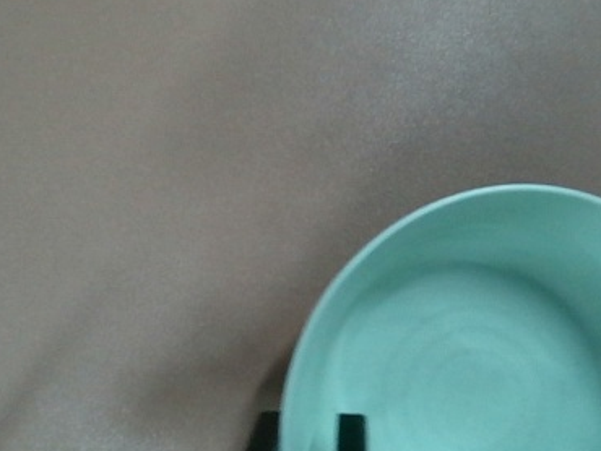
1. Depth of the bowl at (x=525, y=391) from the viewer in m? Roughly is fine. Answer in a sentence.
The distance from the camera to the bowl at (x=525, y=391) is 0.18 meters.
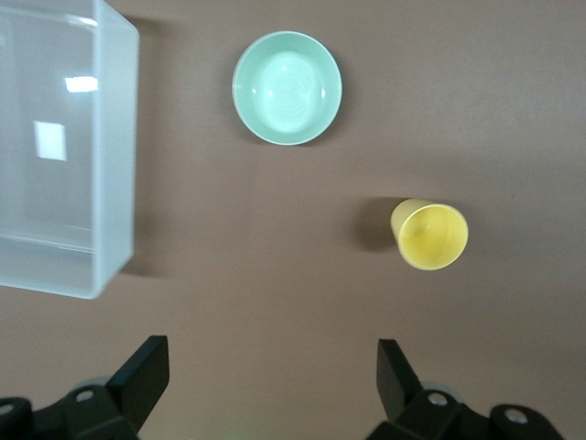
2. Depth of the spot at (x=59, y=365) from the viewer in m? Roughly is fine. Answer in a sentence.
The distance from the camera to the spot at (x=59, y=365) is 0.55 meters.
